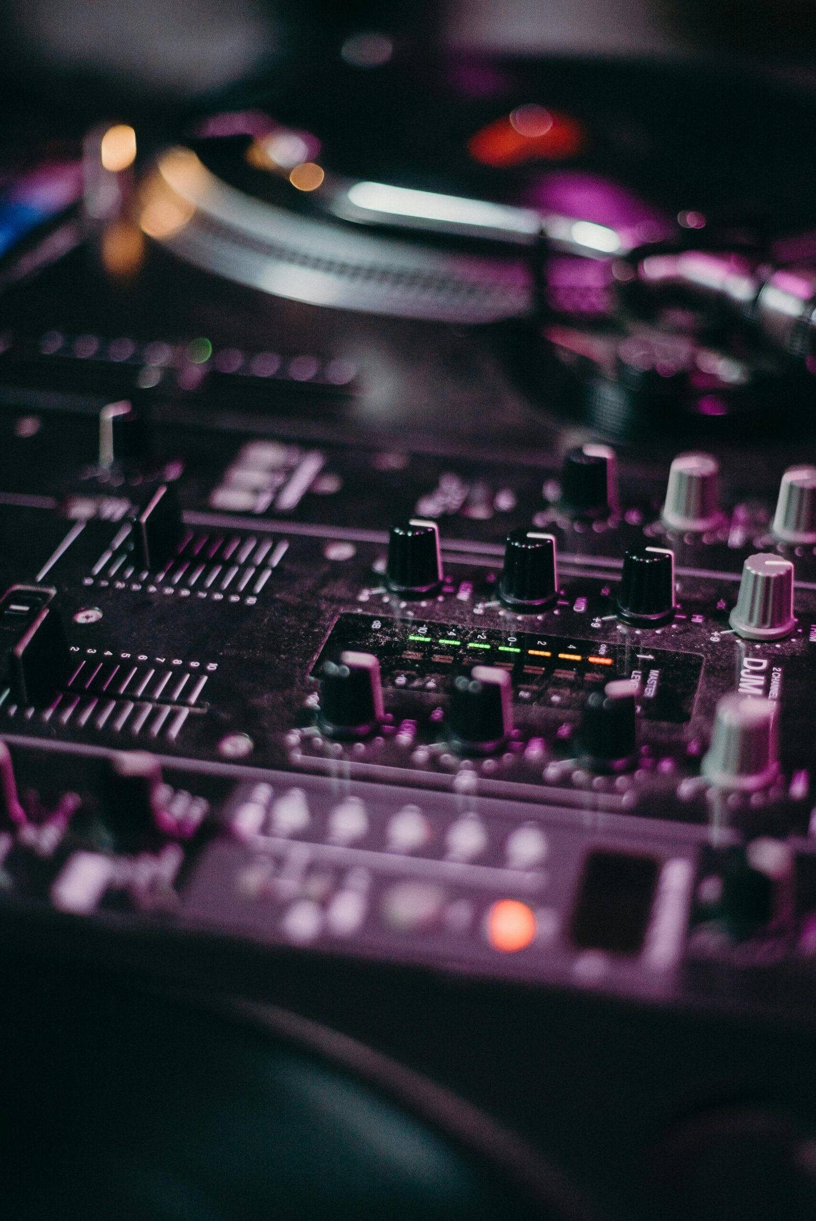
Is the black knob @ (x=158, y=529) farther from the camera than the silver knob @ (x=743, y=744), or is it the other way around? The black knob.
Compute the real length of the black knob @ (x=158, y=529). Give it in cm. Somewhere around 2.3 cm.
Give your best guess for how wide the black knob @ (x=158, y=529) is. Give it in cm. Roughly 1.3 cm.
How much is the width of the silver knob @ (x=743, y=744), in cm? My estimate is 1.5 cm.
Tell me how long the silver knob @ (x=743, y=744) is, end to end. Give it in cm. Around 2.1 cm long.
